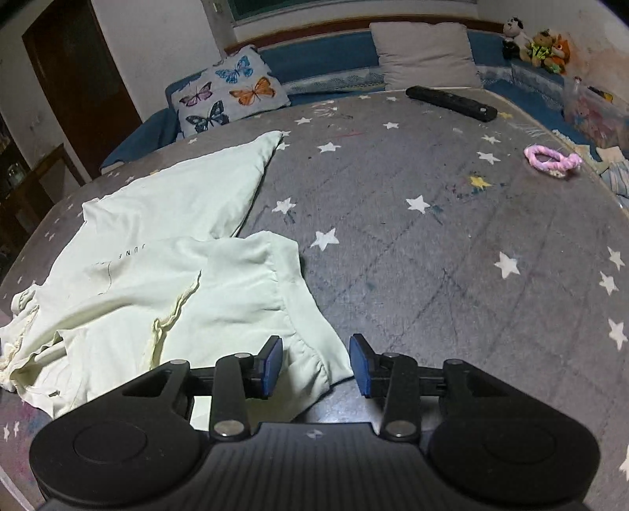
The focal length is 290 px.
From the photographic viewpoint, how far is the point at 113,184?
1.591 feet

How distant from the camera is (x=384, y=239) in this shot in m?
0.220

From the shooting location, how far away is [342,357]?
0.152 meters

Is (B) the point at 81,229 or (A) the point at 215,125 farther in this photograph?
(A) the point at 215,125

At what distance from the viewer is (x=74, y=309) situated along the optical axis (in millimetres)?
225

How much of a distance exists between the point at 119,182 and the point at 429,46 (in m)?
1.644

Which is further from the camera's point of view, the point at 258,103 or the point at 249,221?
the point at 258,103

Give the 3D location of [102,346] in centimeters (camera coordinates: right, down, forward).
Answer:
(-18.6, 6.5, 20.1)

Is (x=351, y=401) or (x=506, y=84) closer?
(x=351, y=401)

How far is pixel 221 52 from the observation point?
1.485 metres

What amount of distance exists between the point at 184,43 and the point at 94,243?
6.133ft

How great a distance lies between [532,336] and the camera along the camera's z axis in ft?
0.466

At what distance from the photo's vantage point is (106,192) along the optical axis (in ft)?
1.542

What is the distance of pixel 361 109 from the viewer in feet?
1.343

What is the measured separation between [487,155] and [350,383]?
287 mm

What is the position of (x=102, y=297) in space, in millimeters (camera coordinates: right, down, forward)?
(-205, 24, 228)

